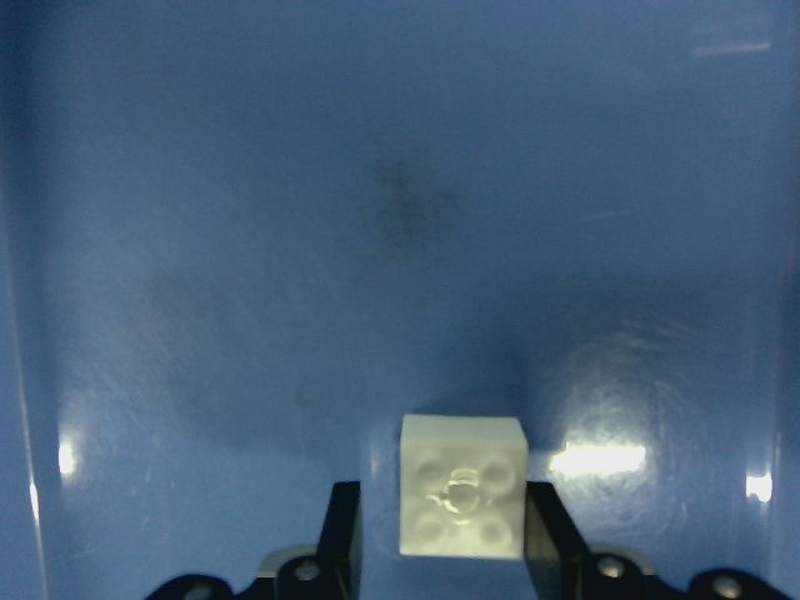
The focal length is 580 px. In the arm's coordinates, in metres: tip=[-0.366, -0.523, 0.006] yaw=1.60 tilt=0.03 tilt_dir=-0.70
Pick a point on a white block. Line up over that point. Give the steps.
White block: pixel (460, 501)
Spot straight below the gripper: (448, 509)
Gap right in the image ≈ 0.002 m
Gap up in the image ≈ 0.010 m
Image right, in the arm's axes = (cos(yaw), sin(yaw)) = (cos(1.60), sin(1.60)) = (-0.029, 1.000)
Image up, in the arm's axes = (-sin(yaw), cos(yaw)) = (-1.000, -0.029)
Move = gap right × image right + gap up × image up = 0.002 × (-0.029, 1.000) + 0.010 × (-1.000, -0.029) = (-0.010, 0.002) m
Target = tip + move = (-0.366, -0.523) + (-0.010, 0.002) = (-0.376, -0.521) m
Distance to move = √((-0.010)² + 0.002²) = 0.010 m
Lined up already (within 0.02 m)? 0.010 < 0.02, so yes
